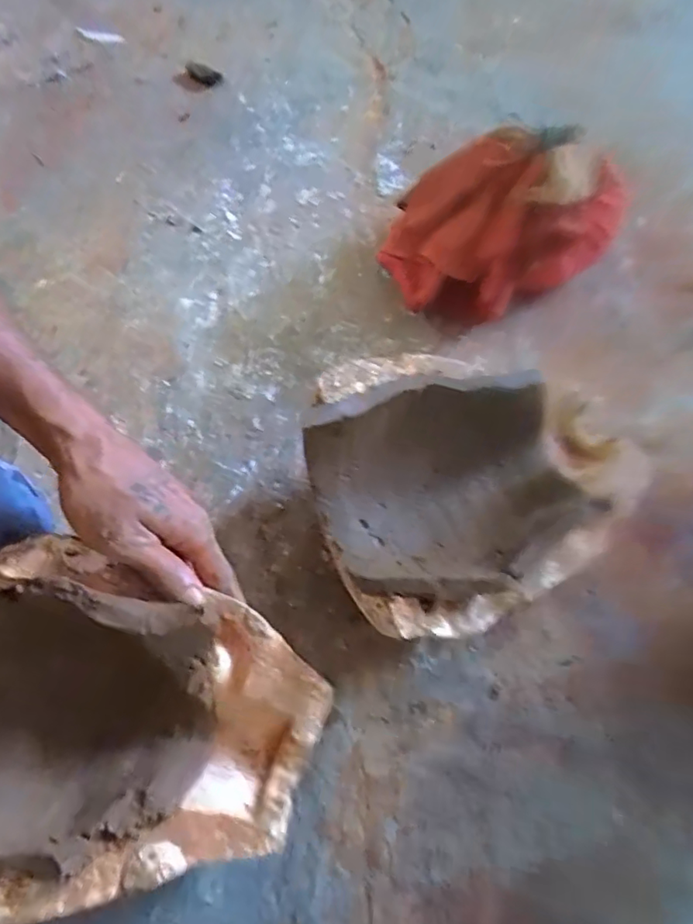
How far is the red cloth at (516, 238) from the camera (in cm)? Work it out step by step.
Edges: (400, 295), (609, 160)
Physical size ≈ 23.0 cm
Size in the image = √((609 − 400)² + (295 − 160)²) = 249 px
Focal length ≈ 540 px
Depth = focal length × physical size ÷ size in the image = 540 × 23.0 ÷ 249 = 49.9 cm
